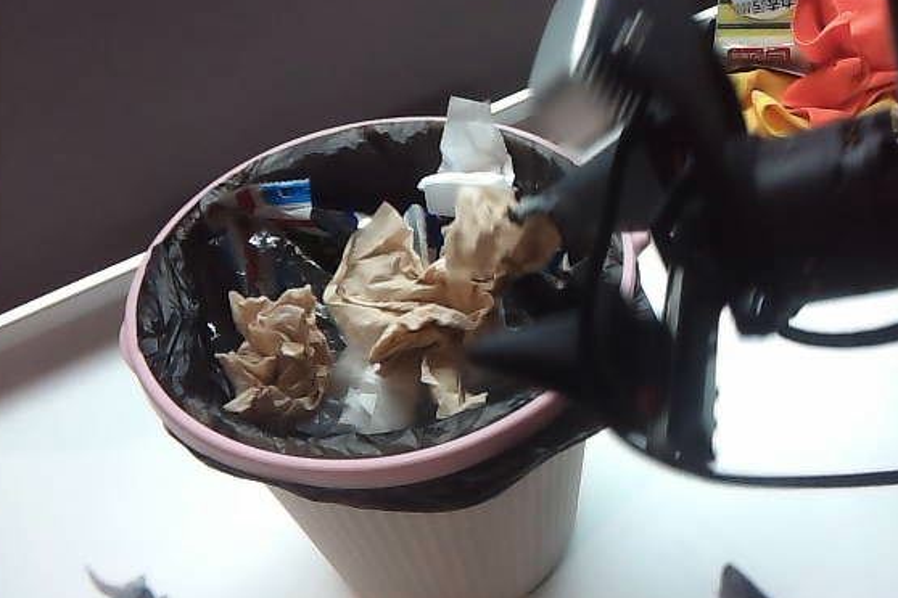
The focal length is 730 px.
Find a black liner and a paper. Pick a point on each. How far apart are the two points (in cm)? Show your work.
Black liner: at (359, 167), depth ≈ 44.0 cm
Paper: at (277, 372), depth ≈ 31.9 cm
Gap in the image plane ≈ 11.4 cm
Depth gap = 44.0 − 31.9 = 12.1 cm
Total distance = √(gap in the image plane² + depth gap²) = √(11.4² + 12.1²) = 16.6 cm
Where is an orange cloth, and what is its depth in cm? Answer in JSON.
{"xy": [842, 20], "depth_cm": 79.5}
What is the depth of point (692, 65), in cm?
22.2
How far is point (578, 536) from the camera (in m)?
0.54
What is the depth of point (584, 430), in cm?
30.8
